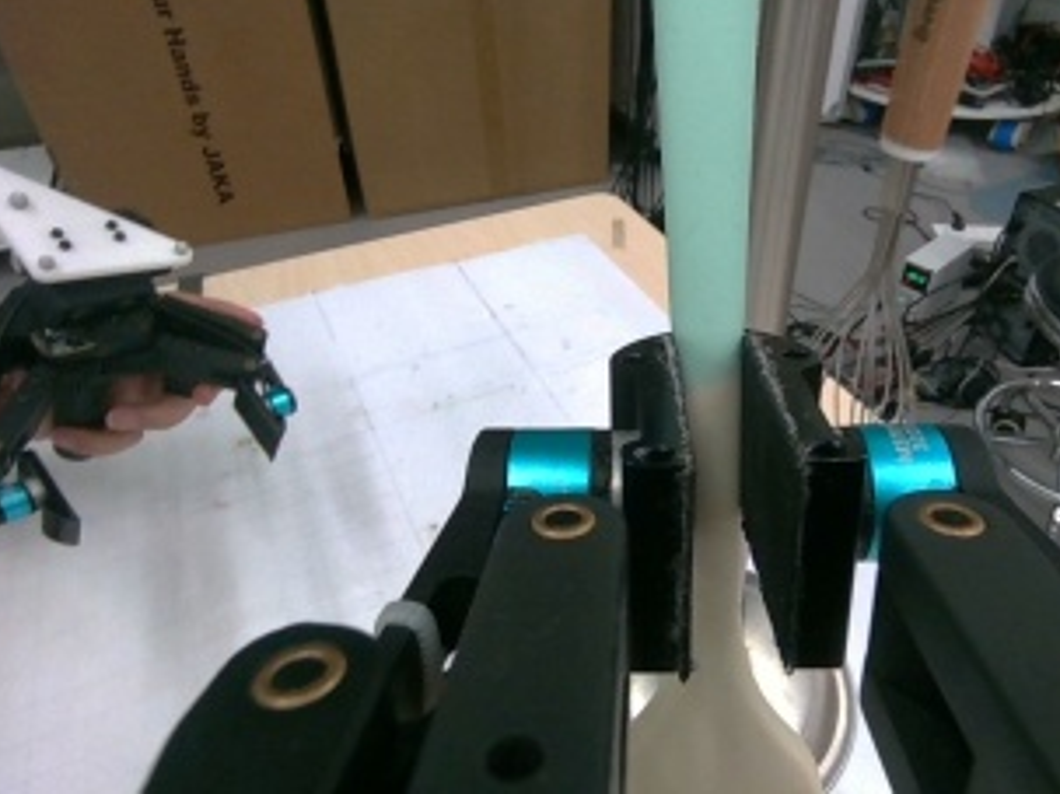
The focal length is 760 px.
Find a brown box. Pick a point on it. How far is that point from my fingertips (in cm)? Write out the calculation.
Where the fingertips would meet: at (690, 417), depth ~ 11.2 cm
Brown box: at (467, 33), depth ~ 196.6 cm
Ahead = object depth - fingertip depth = 196.6 - 11.2 = 185.4 cm
Right of the fingertips ~ -43.2 cm
Down from the fingertips ~ -88.8 cm
Straight-line distance = sqrt(ahead**2 + right**2 + down**2) = sqrt(185.4**2 + (-43.2)**2 + (-88.8)**2) = 210.1 cm
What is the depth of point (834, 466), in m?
0.073
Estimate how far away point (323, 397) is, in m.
0.559
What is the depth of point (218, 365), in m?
0.390
